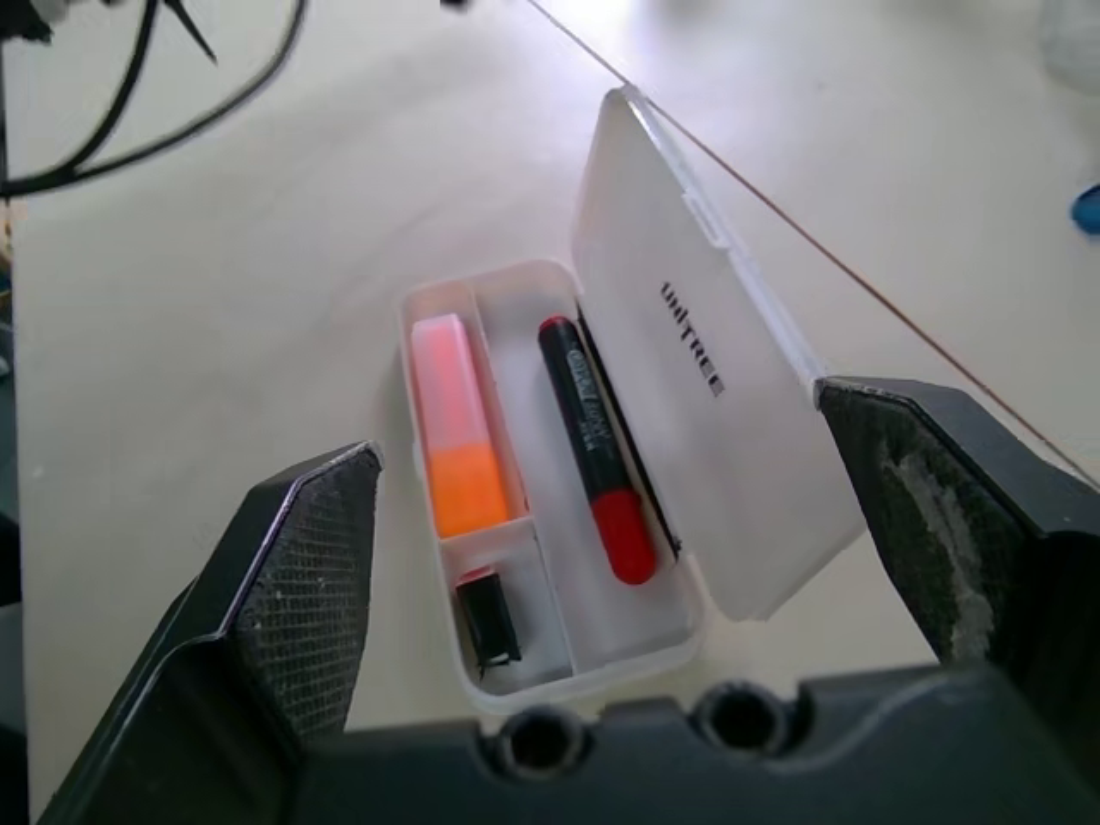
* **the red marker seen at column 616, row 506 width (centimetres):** 1.7
